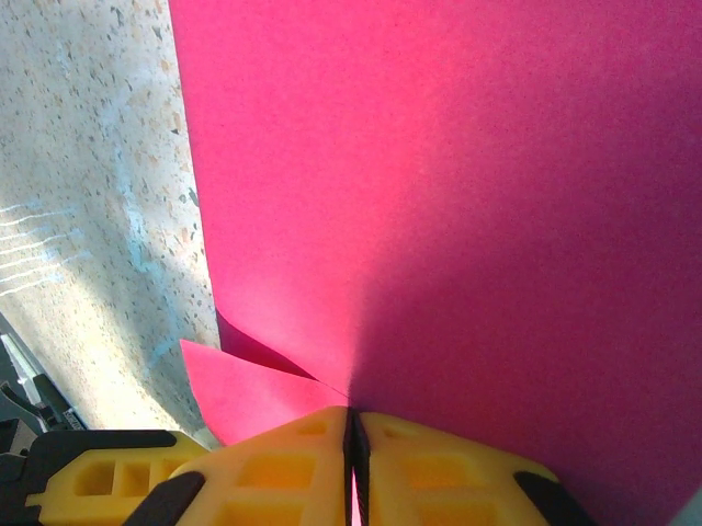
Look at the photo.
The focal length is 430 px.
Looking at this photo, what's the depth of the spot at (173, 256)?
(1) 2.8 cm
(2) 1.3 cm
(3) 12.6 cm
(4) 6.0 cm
(3) 12.6 cm
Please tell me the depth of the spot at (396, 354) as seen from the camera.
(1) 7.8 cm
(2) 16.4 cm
(1) 7.8 cm
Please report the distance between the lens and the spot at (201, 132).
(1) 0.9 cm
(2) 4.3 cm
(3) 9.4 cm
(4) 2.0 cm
(3) 9.4 cm
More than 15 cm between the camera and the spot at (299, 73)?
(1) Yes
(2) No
(2) No
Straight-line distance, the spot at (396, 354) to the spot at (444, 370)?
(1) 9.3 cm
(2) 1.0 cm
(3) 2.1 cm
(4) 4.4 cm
(2) 1.0 cm
